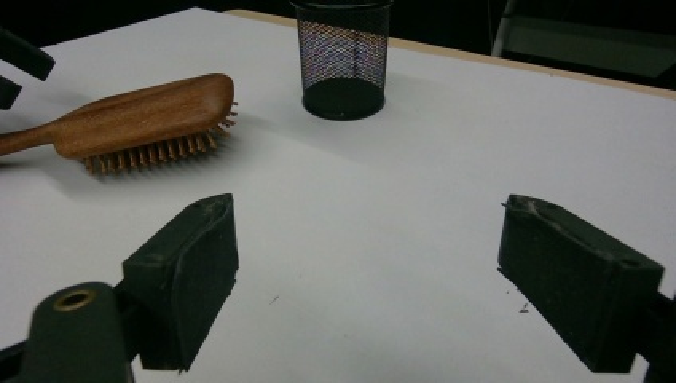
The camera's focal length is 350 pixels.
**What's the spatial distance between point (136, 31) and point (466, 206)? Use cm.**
55.9

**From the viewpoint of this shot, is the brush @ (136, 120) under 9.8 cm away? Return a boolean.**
false

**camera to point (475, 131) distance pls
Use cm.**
30.2

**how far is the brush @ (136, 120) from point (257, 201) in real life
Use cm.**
10.4

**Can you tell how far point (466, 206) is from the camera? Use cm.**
23.2

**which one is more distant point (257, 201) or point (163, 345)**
point (257, 201)

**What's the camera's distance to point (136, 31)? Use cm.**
53.1

